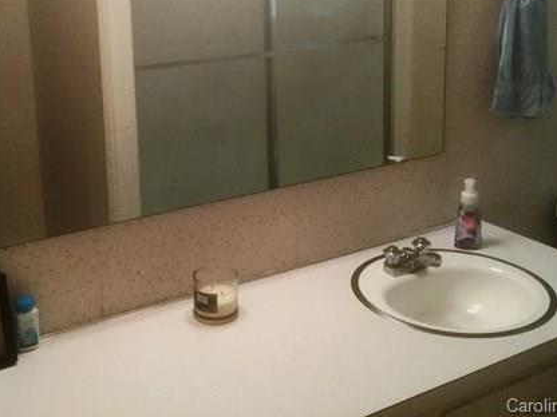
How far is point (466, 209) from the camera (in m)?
2.04
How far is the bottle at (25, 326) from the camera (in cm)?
157.8
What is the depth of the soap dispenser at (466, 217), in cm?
207.1
